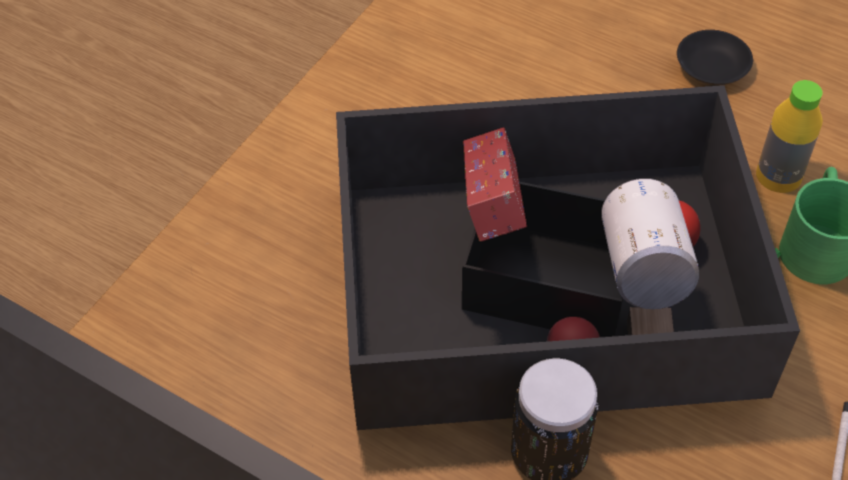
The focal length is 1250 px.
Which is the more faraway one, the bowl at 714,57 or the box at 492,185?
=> Looks like the bowl.
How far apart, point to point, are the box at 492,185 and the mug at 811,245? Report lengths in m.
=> My estimate is 0.34 m.
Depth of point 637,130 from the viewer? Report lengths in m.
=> 1.32 m or so.
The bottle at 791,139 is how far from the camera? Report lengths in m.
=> 1.29 m or so.
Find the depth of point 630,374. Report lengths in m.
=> That's 1.15 m.
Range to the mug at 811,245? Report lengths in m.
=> Around 1.24 m.
